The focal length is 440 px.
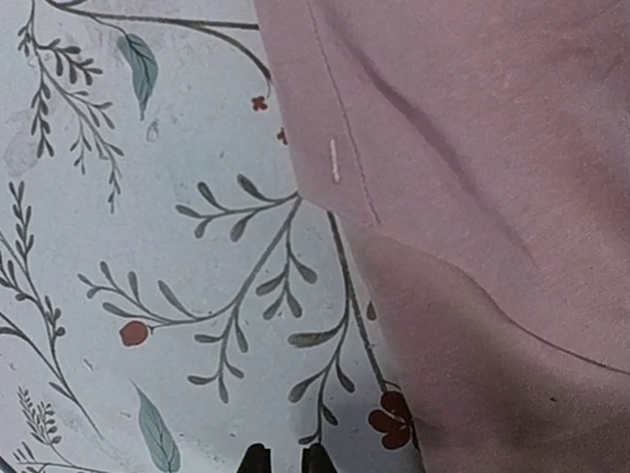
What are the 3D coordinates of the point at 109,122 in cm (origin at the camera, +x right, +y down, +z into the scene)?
(-5.8, -3.3, 11.2)

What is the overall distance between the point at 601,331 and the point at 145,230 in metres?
0.113

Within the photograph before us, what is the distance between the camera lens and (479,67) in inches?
3.21

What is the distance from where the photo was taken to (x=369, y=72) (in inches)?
3.49

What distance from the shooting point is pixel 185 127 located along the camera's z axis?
10.7cm

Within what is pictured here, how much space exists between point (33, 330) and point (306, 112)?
0.115 metres

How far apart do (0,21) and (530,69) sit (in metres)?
0.171

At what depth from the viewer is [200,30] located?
104mm

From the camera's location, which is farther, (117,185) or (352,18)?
(117,185)

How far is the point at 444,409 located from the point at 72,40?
5.85 inches

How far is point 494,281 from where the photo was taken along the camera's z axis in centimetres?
8.3

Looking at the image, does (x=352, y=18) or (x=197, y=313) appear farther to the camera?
(x=197, y=313)

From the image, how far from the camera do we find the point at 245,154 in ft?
0.343

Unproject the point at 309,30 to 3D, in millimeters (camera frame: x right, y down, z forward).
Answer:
(-1, -47, 93)

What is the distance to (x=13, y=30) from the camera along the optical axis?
4.62 inches

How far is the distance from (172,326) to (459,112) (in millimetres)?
89

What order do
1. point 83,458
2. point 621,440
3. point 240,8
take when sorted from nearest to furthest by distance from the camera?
point 621,440 → point 240,8 → point 83,458

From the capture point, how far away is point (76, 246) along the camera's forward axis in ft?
0.385

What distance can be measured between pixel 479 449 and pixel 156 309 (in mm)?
92

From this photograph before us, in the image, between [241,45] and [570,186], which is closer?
[570,186]

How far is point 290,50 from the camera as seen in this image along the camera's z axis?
9.5 cm

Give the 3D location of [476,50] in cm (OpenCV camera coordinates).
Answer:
(3.4, -3.8, 8.2)

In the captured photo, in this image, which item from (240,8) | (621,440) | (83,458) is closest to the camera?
(621,440)
